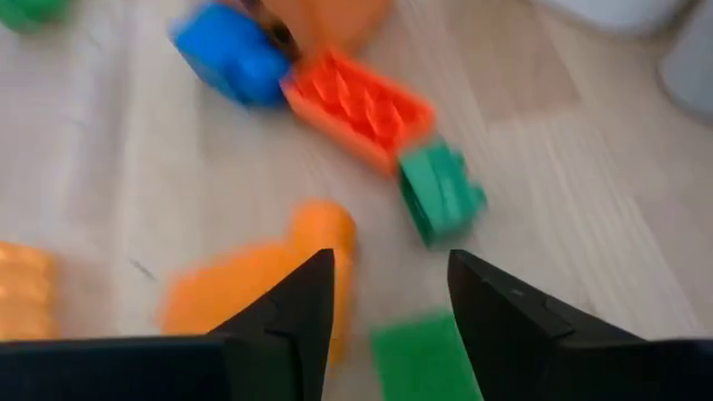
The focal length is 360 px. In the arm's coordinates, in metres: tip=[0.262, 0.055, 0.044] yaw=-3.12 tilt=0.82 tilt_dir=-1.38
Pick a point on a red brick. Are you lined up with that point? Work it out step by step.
Red brick: at (359, 107)
Spot straight below the gripper: (404, 293)
Error right in the image ≈ -0.014 m
Error up in the image ≈ 0.077 m
Image right, in the arm's axes = (cos(yaw), sin(yaw)) = (cos(-3.12), sin(-3.12)) = (-1.000, -0.022)
Image up, in the arm's axes = (-sin(yaw), cos(yaw)) = (0.022, -1.000)
Move = error right × image right + error up × image up = -0.014 × (-1.000, -0.022) + 0.077 × (0.022, -1.000) = (0.016, -0.077) m
Target = tip + move = (0.262, 0.055) + (0.016, -0.077) = (0.278, -0.022) m
Distance to move = √(0.016² + (-0.077)²) = 0.079 m
Lined up (within 0.02 m)? 0.079 ≥ 0.02, so no
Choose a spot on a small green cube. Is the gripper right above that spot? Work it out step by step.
Small green cube: at (442, 193)
Spot straight below the gripper: (404, 293)
Error right in the image ≈ 0.018 m
Error up in the image ≈ 0.029 m
Image right, in the arm's axes = (cos(yaw), sin(yaw)) = (cos(-3.12), sin(-3.12)) = (-1.000, -0.022)
Image up, in the arm's axes = (-sin(yaw), cos(yaw)) = (0.022, -1.000)
Move = error right × image right + error up × image up = 0.018 × (-1.000, -0.022) + 0.029 × (0.022, -1.000) = (-0.017, -0.029) m
Target = tip + move = (0.262, 0.055) + (-0.017, -0.029) = (0.245, 0.026) m
Distance to move = √((-0.017)² + (-0.029)²) = 0.034 m
Lined up (within 0.02 m)? 0.034 ≥ 0.02, so no
